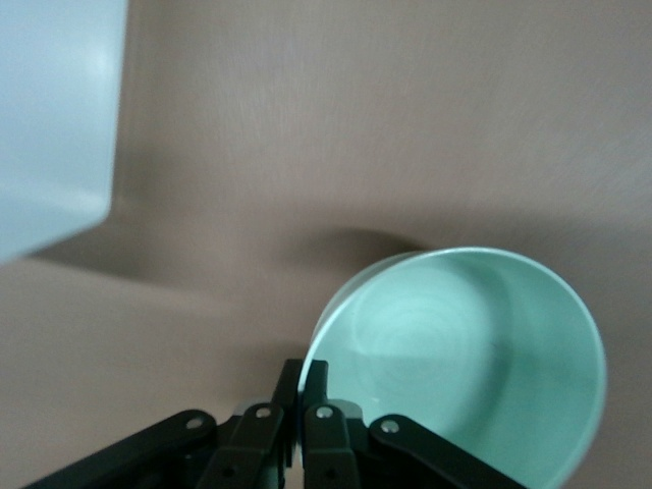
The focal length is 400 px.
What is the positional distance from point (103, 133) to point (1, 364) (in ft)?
0.447

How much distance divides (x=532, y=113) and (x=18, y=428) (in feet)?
0.986

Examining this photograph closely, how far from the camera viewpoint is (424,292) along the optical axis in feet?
0.596

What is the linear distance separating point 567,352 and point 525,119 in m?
0.099

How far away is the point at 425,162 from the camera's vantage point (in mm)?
172

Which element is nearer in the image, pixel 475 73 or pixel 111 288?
pixel 475 73

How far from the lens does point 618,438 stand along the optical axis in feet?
0.639

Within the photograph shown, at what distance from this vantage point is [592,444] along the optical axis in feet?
0.645

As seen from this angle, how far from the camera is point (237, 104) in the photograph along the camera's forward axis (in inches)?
6.74

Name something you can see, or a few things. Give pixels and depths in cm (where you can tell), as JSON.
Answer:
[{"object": "clear bin", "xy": [51, 122]}, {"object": "bowl", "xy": [478, 357], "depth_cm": 18.8}]

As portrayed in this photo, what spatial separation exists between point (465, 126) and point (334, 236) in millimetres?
74

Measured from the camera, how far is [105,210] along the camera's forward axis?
0.603 ft

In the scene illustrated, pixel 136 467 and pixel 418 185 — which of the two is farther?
pixel 418 185

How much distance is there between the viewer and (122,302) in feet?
0.635

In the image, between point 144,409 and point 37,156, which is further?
point 144,409

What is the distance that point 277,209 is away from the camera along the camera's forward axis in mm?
180

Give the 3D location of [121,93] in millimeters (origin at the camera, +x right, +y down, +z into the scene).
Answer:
(-91, -69, 172)

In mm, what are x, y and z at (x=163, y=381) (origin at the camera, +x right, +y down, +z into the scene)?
(-85, 68, 202)
